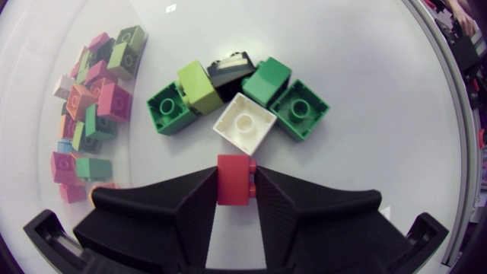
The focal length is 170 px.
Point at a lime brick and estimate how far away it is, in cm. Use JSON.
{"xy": [199, 86], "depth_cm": 11.6}
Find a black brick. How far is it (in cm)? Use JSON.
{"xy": [230, 70], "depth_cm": 11.5}
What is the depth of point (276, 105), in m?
0.115
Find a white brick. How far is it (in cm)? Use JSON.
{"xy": [243, 122], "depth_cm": 11.6}
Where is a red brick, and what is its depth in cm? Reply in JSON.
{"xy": [233, 180], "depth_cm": 10.3}
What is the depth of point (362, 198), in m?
0.035
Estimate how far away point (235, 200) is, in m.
0.101
